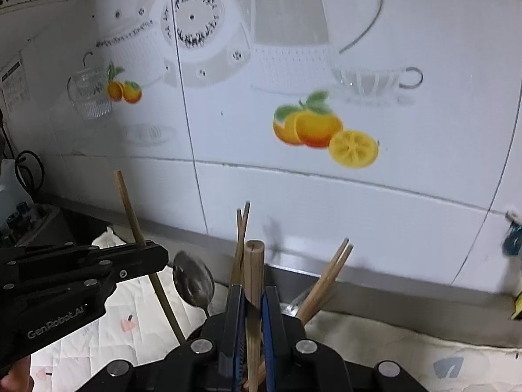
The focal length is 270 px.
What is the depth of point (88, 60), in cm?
27.1
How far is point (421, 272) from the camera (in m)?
0.27
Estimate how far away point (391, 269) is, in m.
0.28
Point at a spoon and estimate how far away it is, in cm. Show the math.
Pixel: (194, 283)
Edges: (182, 299), (205, 264)
Apparent span = √((205 − 182)² + (299 − 264)²) = 42 px
Actual span ≈ 4.2 cm
Distance = focal length × actual span / apparent span = 270 × 4.2 / 42 = 27.0 cm
